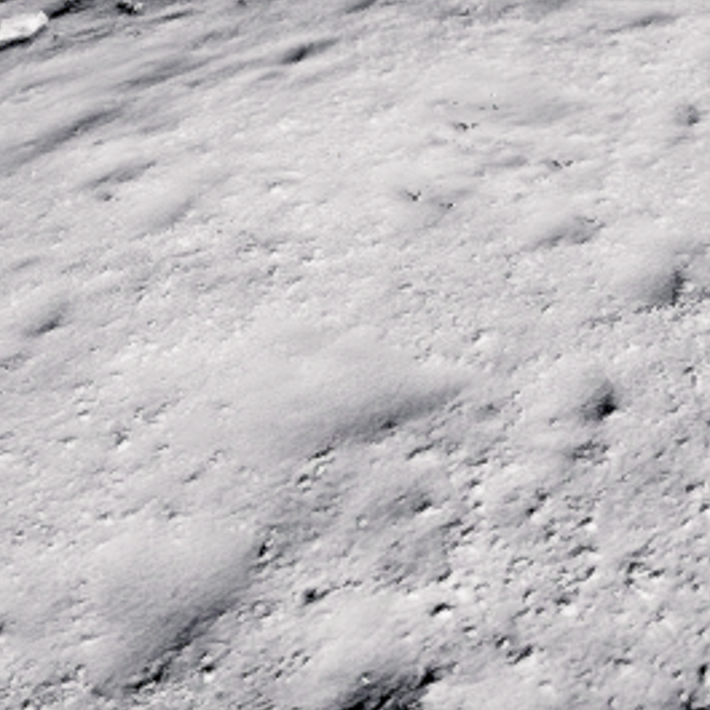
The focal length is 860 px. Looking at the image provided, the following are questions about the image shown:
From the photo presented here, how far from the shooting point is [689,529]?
4429mm

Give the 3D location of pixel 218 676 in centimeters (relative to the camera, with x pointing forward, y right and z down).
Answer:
(440, -66, 163)

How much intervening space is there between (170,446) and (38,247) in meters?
2.90

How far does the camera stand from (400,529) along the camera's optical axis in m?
4.87

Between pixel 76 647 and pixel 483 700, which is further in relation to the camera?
pixel 76 647

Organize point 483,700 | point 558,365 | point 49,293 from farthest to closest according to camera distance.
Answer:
point 49,293, point 558,365, point 483,700

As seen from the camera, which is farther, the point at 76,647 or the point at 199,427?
the point at 199,427

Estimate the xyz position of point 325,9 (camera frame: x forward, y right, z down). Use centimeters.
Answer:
(1065, -19, -383)

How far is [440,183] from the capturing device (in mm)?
7748

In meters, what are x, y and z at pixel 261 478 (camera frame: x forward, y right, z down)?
(5.39, -0.53, 0.77)

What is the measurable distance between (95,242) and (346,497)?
12.1 feet

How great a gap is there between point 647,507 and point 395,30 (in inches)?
273

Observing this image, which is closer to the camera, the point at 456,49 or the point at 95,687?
the point at 95,687

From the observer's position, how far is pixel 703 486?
463 cm

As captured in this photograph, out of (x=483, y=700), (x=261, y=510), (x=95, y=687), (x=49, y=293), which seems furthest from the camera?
(x=49, y=293)

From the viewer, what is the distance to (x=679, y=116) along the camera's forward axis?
8.18 meters

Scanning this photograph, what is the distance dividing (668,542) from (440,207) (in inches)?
155

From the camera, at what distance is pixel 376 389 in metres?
5.79

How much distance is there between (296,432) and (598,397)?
6.36ft

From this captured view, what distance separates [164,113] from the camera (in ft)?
30.8

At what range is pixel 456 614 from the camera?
14.3 ft

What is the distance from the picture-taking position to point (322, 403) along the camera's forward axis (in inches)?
228

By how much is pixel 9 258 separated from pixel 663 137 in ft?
18.7
